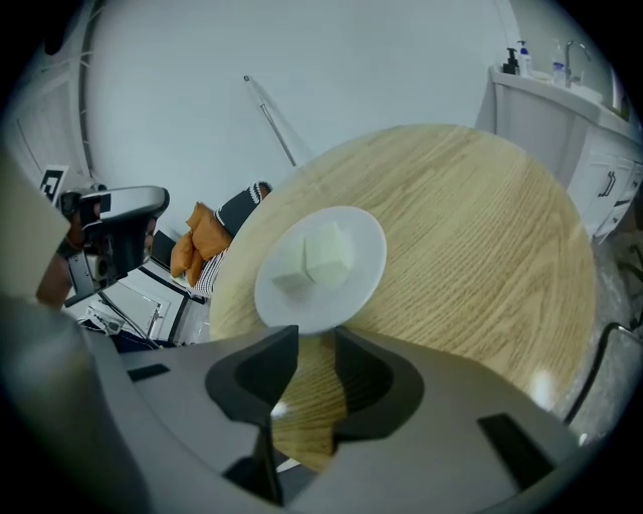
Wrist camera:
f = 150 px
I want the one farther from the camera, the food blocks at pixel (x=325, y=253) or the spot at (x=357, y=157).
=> The farther one is the spot at (x=357, y=157).
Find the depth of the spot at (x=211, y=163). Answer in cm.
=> 79.6 centimeters from the camera.
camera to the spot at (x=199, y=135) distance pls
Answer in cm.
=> Depth: 62.3 centimeters.
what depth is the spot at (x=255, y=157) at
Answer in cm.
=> I'd estimate 75.7 centimeters.
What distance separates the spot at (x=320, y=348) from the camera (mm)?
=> It's 105 millimeters away.
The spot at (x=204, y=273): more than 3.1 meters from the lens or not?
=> No.
